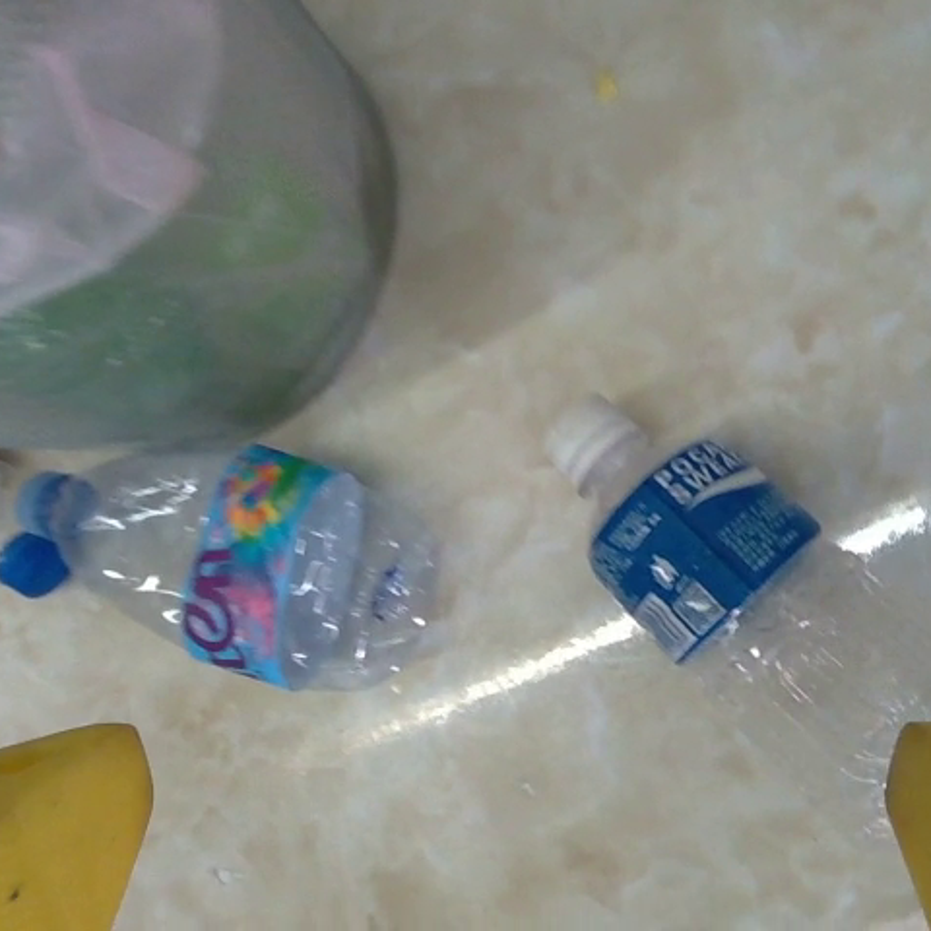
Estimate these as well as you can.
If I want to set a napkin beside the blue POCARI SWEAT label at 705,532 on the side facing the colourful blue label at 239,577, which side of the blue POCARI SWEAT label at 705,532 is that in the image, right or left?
Left.
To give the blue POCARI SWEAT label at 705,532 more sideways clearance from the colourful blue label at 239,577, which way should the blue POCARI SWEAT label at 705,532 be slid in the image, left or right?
Right.
